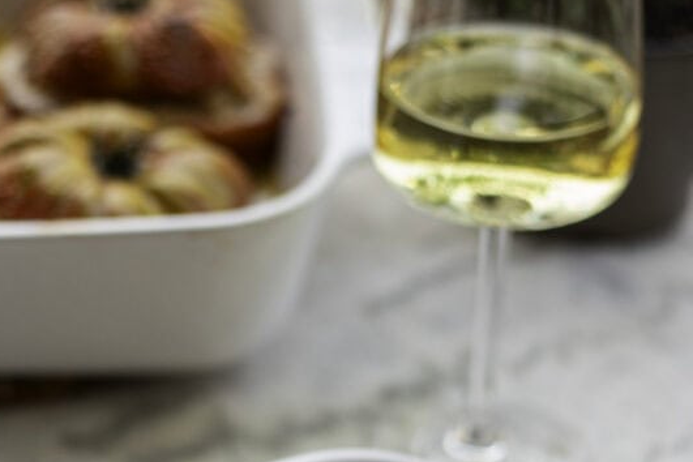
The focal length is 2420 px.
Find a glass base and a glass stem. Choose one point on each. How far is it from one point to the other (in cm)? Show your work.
Glass base: at (508, 443), depth ≈ 84.2 cm
Glass stem: at (484, 341), depth ≈ 81.0 cm
Gap in the image plane ≈ 3.6 cm
Depth gap = 84.2 - 81.0 = 3.2 cm
Total distance = √(gap in the image plane² + depth gap²) = √(3.6² + 3.2²) = 4.8 cm
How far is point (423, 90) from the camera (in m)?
0.749
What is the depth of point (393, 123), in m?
0.739
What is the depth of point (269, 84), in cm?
94.2
